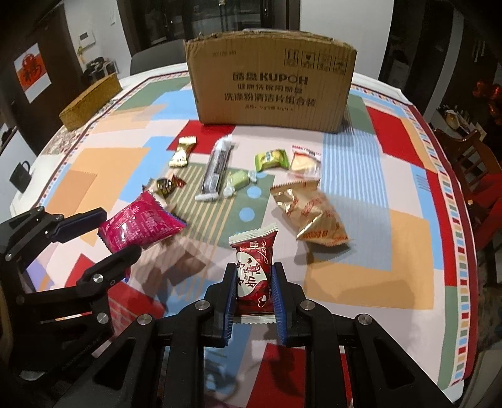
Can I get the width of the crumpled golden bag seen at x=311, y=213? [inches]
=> 1.7 in
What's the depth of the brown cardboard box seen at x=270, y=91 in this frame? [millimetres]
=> 232 mm
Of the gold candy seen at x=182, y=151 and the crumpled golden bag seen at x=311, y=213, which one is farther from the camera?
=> the gold candy
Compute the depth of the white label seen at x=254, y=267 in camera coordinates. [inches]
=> 4.3 in
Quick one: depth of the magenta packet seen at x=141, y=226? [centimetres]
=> 12.8 cm
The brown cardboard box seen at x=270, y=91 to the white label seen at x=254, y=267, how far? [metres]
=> 0.240 m
